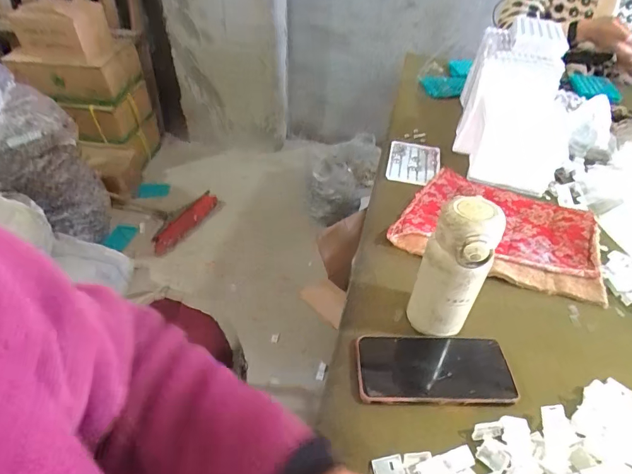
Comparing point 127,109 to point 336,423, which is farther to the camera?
point 127,109

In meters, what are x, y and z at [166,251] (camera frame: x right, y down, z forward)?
(-0.591, 0.059, 1.623)

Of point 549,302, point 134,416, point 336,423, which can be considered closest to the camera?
point 134,416

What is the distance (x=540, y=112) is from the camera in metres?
0.777

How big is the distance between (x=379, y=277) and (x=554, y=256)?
26.1cm

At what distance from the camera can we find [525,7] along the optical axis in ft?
3.733

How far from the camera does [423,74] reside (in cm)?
100.6

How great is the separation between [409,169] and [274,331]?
2.584ft

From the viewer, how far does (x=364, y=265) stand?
0.571 meters

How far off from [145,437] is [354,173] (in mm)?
1438

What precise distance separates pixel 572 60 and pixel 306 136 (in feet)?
4.617

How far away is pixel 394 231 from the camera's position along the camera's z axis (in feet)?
1.943

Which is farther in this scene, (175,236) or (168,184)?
(168,184)

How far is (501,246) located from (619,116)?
0.624 meters

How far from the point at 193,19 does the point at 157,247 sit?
934mm

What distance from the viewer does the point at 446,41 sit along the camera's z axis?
5.860 ft

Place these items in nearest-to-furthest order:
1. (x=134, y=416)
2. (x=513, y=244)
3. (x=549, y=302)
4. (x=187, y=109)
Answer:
(x=134, y=416) → (x=549, y=302) → (x=513, y=244) → (x=187, y=109)

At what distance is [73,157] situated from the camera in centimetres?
144.1

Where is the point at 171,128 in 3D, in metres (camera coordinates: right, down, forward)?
(-0.861, -0.646, 2.449)

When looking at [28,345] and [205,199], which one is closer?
[28,345]

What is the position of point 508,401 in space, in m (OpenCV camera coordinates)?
(0.199, 0.171, 0.424)

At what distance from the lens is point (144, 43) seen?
1990 mm

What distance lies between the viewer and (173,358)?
0.305 meters
